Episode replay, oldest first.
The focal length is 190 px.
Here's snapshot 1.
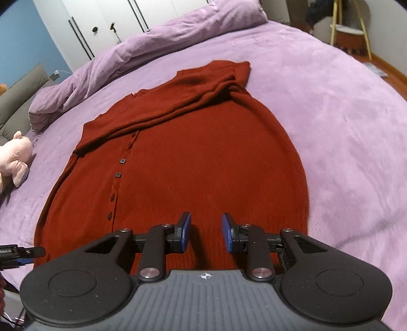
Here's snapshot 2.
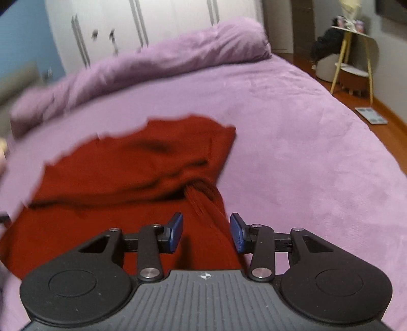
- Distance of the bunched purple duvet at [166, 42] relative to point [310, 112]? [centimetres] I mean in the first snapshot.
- Around 78.2 centimetres, point to point.
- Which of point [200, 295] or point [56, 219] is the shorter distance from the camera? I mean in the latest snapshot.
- That's point [200, 295].
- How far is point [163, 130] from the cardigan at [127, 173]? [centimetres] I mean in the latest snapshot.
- Close to 11.8 centimetres.
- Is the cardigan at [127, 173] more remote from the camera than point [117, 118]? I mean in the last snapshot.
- No.
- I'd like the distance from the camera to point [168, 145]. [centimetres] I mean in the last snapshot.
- Somewhere near 28.9 centimetres.
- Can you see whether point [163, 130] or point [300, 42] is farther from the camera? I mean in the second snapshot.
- Point [300, 42] is the more distant one.
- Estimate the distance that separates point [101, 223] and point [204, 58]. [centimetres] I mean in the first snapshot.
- Approximately 52.3 centimetres.
